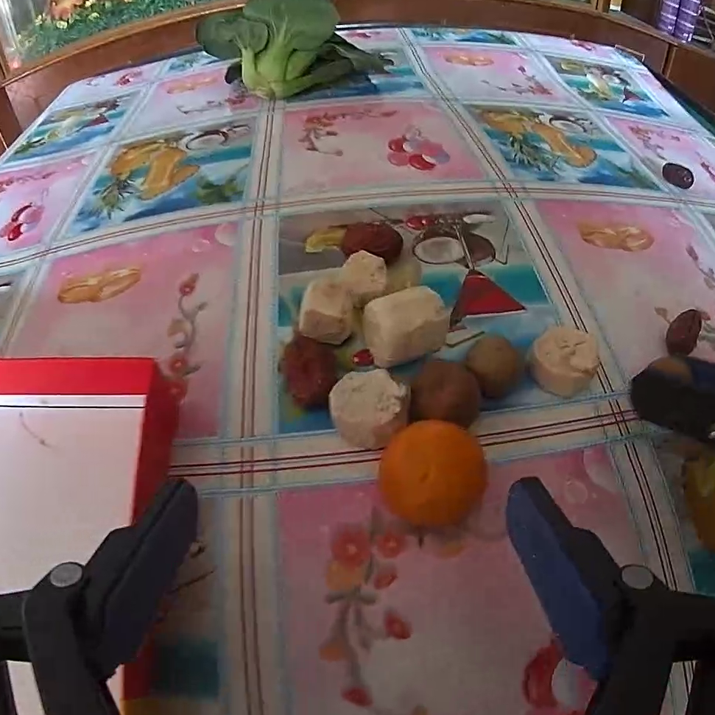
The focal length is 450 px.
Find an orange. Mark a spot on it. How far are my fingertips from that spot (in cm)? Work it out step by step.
Where the fingertips would meet: pixel (349, 482), depth ≈ 13.1 cm
Orange: pixel (433, 473), depth ≈ 12.1 cm
Ahead = object depth - fingertip depth = 12.1 - 13.1 = -1.0 cm
Right of the fingertips ≈ 2.3 cm
Down from the fingertips ≈ -0.5 cm
Straight-line distance = sqrt(ahead^2 + right^2 + down^2) = sqrt((-1.0)^2 + 2.3^2 + (-0.5)^2) = 2.6 cm
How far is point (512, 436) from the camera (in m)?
0.150
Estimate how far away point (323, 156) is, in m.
0.261
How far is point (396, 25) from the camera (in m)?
0.418
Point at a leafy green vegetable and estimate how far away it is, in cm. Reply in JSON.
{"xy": [282, 49], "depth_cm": 28.9}
